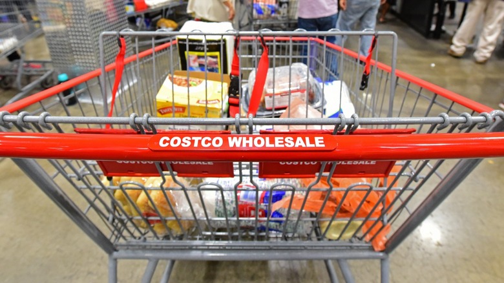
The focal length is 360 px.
- the clear plastic wrapper near (285, 88) ↔ the yellow cardboard box near (192, 95) distance: 11.1 in
- dist the plastic-wrapped package near (249, 206) to the orange plastic package near (347, 206): 7.9 in
- farther one between the plastic-wrapped package near (249, 206) and the surface at (369, 154): the plastic-wrapped package near (249, 206)
- the red plastic strap near (117, 73)/the clear plastic wrapper near (285, 88) farther from lens: the clear plastic wrapper
- the surface at (369, 154)–the red plastic strap near (117, 73) distance: 23.6 in
- greater camera distance (the orange plastic package near (347, 206), the yellow cardboard box near (192, 95)): the yellow cardboard box
- the surface at (8, 137) z distance from camera: 19.7 in
- depth reading for the surface at (56, 145): 19.7 in
